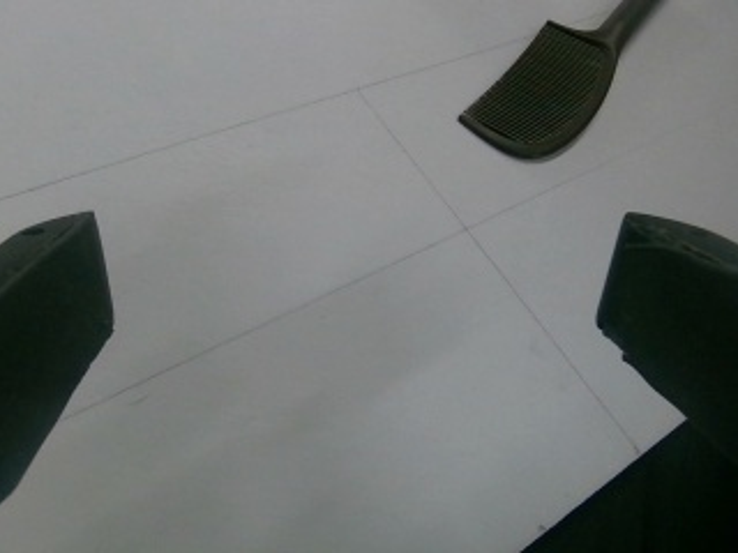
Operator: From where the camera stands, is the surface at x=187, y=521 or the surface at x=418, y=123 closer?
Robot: It looks like the surface at x=187, y=521 is nearer.
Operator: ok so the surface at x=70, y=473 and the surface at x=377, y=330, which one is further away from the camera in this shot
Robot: I'd go with the surface at x=377, y=330.
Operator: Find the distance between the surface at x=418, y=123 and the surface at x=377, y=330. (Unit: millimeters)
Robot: It comes to 114 millimeters.
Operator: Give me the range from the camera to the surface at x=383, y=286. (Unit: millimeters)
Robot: Roughly 202 millimeters from the viewpoint.
